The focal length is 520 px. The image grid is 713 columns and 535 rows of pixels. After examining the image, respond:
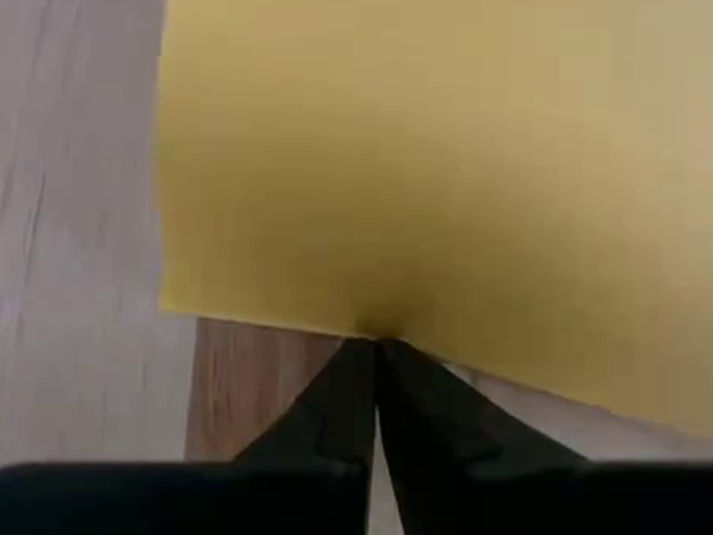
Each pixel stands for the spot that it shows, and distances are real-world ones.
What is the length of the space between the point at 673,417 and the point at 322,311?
8.3 centimetres

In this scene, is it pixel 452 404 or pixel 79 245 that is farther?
pixel 79 245

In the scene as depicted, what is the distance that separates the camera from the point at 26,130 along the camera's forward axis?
10.4cm

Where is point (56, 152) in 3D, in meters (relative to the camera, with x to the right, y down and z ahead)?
(-0.062, -0.024, 0.104)

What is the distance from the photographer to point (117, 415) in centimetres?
10.4

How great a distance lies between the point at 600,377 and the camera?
118mm

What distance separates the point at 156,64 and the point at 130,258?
0.137 feet

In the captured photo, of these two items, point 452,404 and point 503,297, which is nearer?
point 452,404

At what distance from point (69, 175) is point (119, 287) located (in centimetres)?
2.6

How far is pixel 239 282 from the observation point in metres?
0.109

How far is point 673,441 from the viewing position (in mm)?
121

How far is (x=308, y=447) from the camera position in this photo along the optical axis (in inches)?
2.36

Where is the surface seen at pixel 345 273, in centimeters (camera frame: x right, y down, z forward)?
(-0.3, 0.1, 11.2)

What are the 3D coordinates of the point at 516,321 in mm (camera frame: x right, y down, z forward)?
(35, 12, 117)

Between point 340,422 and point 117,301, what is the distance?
62mm

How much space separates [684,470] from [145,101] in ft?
0.360

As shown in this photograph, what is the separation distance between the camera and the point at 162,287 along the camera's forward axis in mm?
107

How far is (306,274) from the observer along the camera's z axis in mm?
111

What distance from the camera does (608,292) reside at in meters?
0.120
